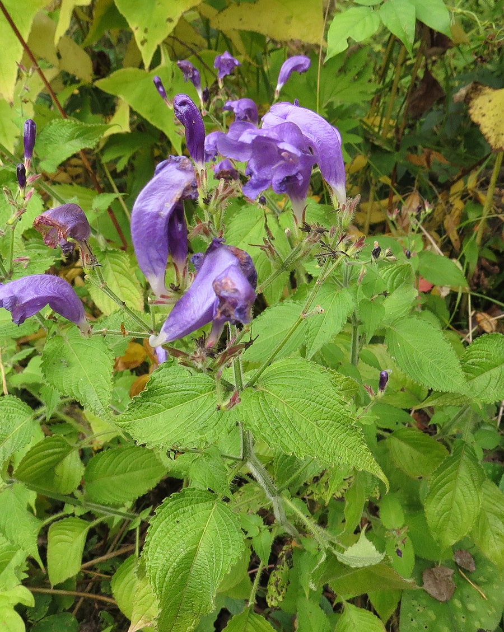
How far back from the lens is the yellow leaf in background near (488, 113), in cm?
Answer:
31 centimetres.
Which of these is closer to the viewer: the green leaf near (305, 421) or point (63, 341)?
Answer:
The green leaf near (305, 421).
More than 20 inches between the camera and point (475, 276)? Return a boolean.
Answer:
False
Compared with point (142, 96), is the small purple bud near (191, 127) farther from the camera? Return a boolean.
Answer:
False
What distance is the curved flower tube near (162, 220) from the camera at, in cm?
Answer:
17 centimetres.
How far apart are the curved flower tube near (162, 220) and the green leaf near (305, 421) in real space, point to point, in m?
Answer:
0.07 metres.
